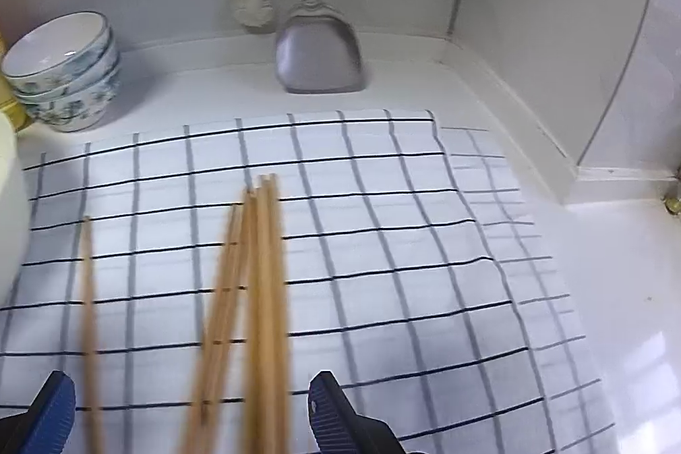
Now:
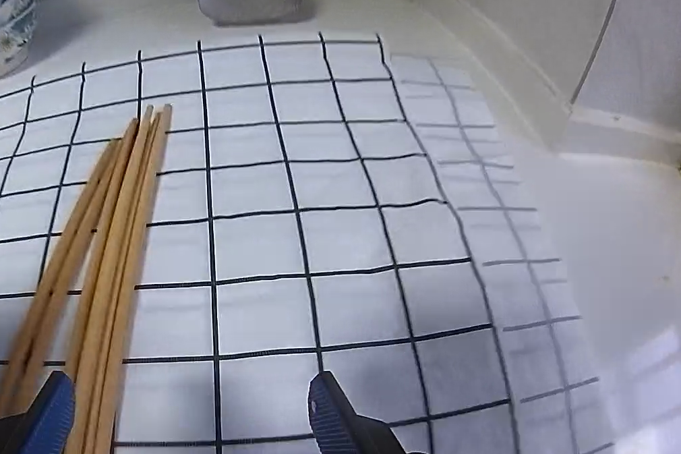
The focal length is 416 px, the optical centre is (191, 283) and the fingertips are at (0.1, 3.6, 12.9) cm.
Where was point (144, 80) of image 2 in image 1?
[248, 148]
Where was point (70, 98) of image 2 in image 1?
[178, 160]
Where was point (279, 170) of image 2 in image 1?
[375, 236]
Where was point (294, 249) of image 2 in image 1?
[395, 301]
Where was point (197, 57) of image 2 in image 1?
[291, 129]
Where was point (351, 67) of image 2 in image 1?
[413, 142]
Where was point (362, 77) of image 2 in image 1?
[422, 152]
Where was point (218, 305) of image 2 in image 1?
[351, 346]
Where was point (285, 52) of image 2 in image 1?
[362, 128]
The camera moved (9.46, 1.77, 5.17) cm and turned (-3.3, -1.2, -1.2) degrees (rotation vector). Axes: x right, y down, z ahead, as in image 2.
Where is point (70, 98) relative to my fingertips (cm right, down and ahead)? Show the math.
Match in image 1: (178, 160)
Lens distortion: too large to triangulate
Depth by eye ≈ 29.4 cm
Right of the camera ≈ -9.6 cm
Down from the camera ≈ -14.6 cm
Offset = (right, down, depth) - fingertips = (-9.6, -14.6, 29.4) - (0.1, 3.6, 12.9) = (-9.7, -18.2, 16.5) cm
Between the fingers? no
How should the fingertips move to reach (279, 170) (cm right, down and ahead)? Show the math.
Match in image 1: (375, 236)
Lens distortion: too large to triangulate
Depth by eye ≈ 23.5 cm
Right of the camera ≈ 5.2 cm
Down from the camera ≈ -6.7 cm
Offset = (right, down, depth) - fingertips = (5.2, -6.7, 23.5) - (0.1, 3.6, 12.9) = (5.1, -10.3, 10.6) cm
Between the fingers? no
